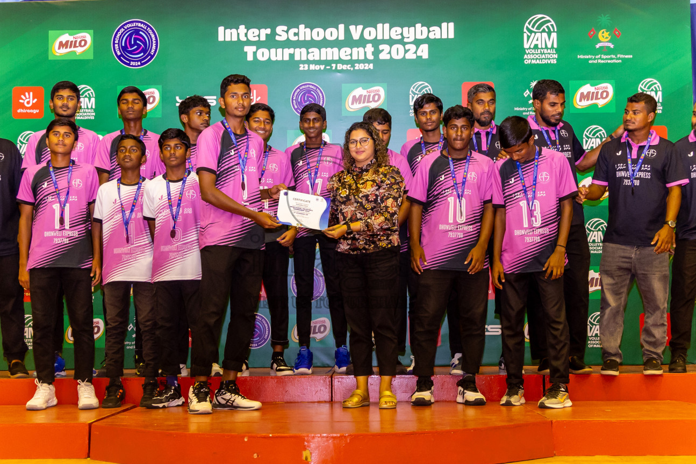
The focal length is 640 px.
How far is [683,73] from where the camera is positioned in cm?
541

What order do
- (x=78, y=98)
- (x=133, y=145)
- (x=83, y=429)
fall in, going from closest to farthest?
(x=83, y=429) < (x=133, y=145) < (x=78, y=98)

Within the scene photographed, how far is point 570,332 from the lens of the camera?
4.43 meters

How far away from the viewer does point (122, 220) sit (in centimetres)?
398

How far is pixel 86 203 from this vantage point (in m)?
4.02

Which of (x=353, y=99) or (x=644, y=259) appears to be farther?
(x=353, y=99)

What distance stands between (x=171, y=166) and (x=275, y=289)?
1.21 metres

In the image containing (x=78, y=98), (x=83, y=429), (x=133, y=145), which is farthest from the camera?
(x=78, y=98)

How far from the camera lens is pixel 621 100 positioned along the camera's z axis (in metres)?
5.41

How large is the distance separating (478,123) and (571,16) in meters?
1.60

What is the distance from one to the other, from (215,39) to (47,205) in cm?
223

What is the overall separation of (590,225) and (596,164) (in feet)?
3.43

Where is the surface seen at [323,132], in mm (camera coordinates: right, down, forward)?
(-206, -838, 5423)

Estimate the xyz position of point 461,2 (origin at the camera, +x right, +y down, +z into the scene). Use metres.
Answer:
(0.96, -1.94, 5.43)

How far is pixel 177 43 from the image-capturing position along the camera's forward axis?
546 centimetres

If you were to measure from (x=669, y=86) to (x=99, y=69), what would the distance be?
4822 mm

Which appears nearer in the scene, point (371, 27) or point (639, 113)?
point (639, 113)

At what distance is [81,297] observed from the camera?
155 inches

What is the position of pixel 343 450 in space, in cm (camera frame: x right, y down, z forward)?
(-2, 103, 302)

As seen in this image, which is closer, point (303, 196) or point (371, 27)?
point (303, 196)

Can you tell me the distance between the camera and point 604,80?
543 centimetres

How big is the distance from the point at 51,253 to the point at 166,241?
0.72 meters

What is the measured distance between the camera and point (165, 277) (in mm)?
3804
